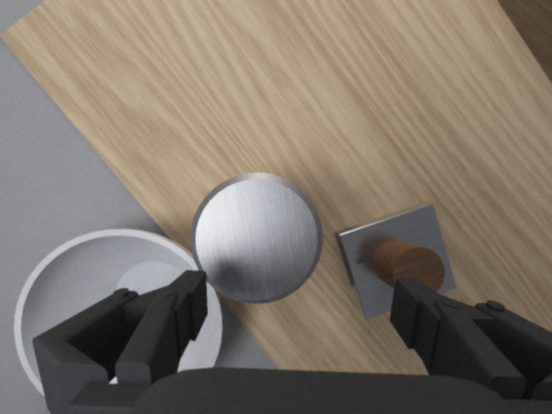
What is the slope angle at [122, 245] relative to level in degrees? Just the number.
55
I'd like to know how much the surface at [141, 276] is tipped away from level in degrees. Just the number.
0
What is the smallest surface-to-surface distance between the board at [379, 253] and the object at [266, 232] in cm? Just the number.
4.0
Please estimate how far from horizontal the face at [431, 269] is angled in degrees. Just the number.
0
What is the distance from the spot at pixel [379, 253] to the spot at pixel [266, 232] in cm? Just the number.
14.0
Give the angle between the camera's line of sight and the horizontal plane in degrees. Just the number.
86
